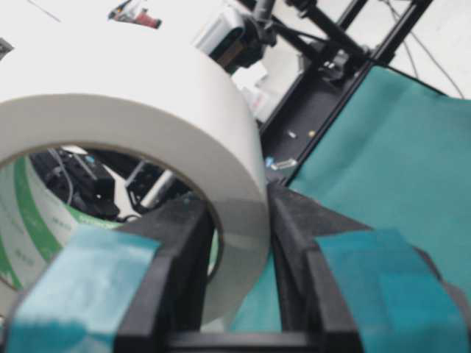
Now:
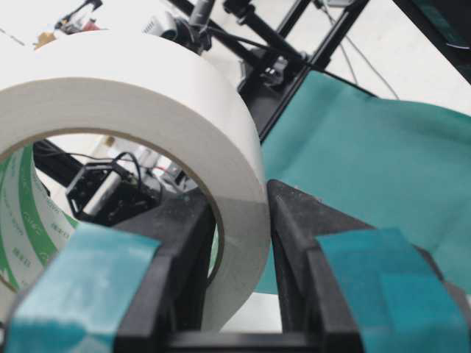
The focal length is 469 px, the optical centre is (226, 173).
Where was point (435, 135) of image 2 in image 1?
out of view
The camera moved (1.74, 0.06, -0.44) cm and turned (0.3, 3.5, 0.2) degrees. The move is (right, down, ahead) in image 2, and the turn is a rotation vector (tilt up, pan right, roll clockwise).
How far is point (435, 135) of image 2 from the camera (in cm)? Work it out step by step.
Same point in image 1: out of view, so can't triangulate
Estimated depth ≈ 34.7 cm
